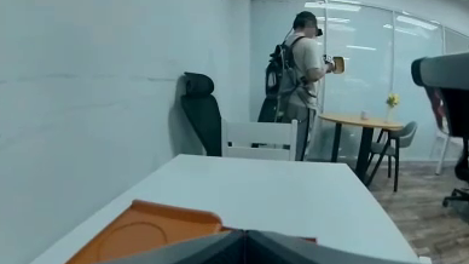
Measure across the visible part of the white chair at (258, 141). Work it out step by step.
Physical size ≈ 35.2 cm
Edge pixels: (223, 141), (296, 141)
Apparent size = 296 − 223 = 73 px
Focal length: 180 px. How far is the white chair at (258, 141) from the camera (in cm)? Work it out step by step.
Depth = focal length × physical size / apparent size = 180 × 35.2 / 73 = 86.8 cm
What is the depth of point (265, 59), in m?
2.415
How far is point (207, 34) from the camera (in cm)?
152.1
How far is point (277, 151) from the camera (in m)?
0.841
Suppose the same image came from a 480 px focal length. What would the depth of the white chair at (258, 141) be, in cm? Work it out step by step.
Depth = focal length × physical size / apparent size = 480 × 35.2 / 73 = 231.5 cm
